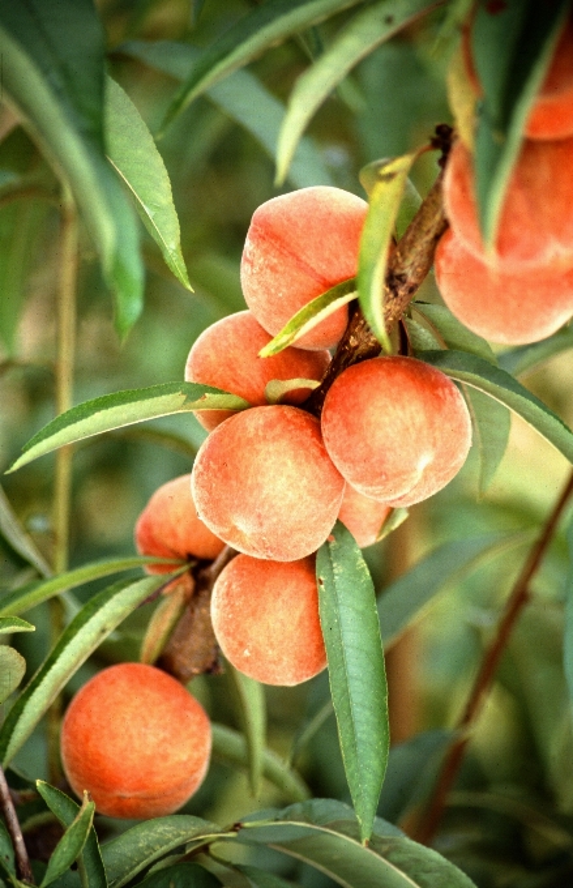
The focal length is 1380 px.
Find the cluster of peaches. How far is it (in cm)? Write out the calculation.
Location: (265, 500)
Edges: (135, 814), (364, 203)
Apparent span = √((364 − 135)² + (814 − 203)²) = 653 px
Physical span ≈ 28.7 cm
Depth = focal length × physical span / apparent span = 1380 × 28.7 / 653 = 60.7 cm
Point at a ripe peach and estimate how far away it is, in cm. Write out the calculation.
Location: (302, 257)
Edges: (276, 334), (325, 186)
Apparent span = √((325 − 276)² + (334 − 186)²) = 156 px
Physical span ≈ 6.8 cm
Depth = focal length × physical span / apparent span = 1380 × 6.8 / 156 = 60.2 cm
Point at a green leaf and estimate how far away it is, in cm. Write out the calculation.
Location: (355, 669)
Edges: (337, 523), (368, 836)
Apparent span = √((368 − 337)² + (836 − 523)²) = 315 px
Physical span ≈ 13.8 cm
Depth = focal length × physical span / apparent span = 1380 × 13.8 / 315 = 60.5 cm
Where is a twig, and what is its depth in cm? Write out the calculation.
Location: (396, 290)
Edges: (315, 413), (440, 173)
Apparent span = √((440 − 315)² + (413 − 173)²) = 271 px
Physical span ≈ 11.1 cm
Depth = focal length × physical span / apparent span = 1380 × 11.1 / 271 = 56.5 cm
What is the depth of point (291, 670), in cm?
63.0
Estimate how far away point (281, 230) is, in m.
0.602
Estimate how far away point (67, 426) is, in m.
0.579
